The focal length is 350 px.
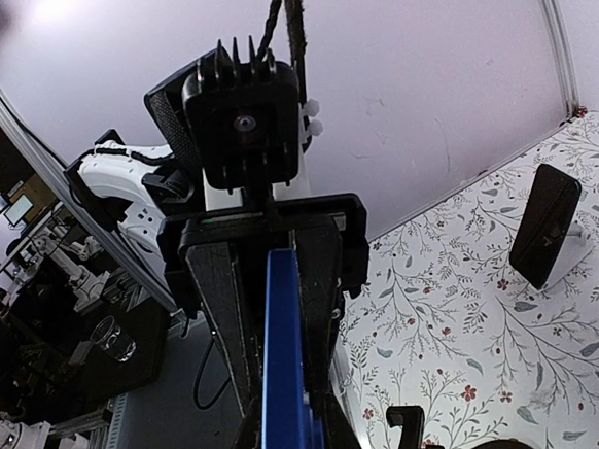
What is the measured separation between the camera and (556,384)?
11.38 inches

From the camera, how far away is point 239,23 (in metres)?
0.493

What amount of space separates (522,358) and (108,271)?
54.00 inches

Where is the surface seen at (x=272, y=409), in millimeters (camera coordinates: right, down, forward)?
(-5, 35, 61)

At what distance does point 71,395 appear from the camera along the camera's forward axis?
2.262 meters

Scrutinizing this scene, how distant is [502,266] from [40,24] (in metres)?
0.849

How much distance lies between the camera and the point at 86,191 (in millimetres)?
394

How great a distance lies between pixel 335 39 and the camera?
52.9cm

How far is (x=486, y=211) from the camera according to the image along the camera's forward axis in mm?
543

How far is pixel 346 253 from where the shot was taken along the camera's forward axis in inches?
7.12

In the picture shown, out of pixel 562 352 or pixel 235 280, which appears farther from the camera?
pixel 562 352

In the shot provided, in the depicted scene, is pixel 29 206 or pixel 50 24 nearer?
pixel 50 24

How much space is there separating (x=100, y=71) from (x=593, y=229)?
0.823 meters

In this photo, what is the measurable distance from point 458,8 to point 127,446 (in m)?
1.034

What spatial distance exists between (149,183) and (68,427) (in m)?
0.777

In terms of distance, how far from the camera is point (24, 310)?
265.8 cm

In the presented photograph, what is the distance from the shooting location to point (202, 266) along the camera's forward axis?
0.138 m

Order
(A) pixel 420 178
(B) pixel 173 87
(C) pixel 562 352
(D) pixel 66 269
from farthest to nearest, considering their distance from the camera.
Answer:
(D) pixel 66 269
(A) pixel 420 178
(C) pixel 562 352
(B) pixel 173 87

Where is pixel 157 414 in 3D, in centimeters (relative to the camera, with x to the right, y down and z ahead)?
(-26.9, 36.3, 56.6)

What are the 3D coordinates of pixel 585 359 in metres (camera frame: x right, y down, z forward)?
(0.326, 0.151, 0.286)

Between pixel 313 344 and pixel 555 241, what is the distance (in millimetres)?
381

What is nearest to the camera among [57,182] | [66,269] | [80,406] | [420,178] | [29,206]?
[57,182]

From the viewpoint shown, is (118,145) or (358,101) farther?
(358,101)
